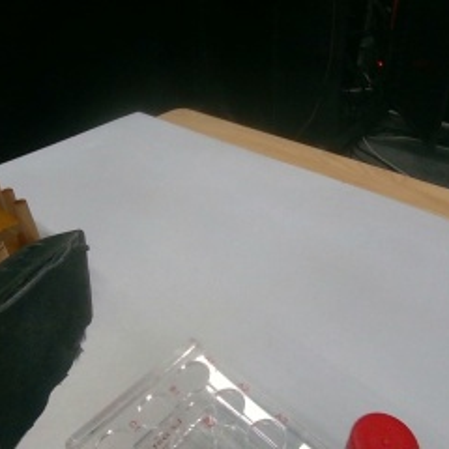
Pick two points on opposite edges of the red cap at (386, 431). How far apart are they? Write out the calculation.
Real span ≈ 1.8 cm
Edge pixels: (352, 431), (410, 431)
Span in pixels = 410 - 352 = 58 px
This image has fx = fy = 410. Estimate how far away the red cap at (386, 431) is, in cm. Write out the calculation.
Depth = focal length * real span / span in pixels = 410 * 1.8 / 58 = 12.7 cm
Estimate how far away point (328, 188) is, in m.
0.486
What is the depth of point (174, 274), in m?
0.372
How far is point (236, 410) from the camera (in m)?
0.193
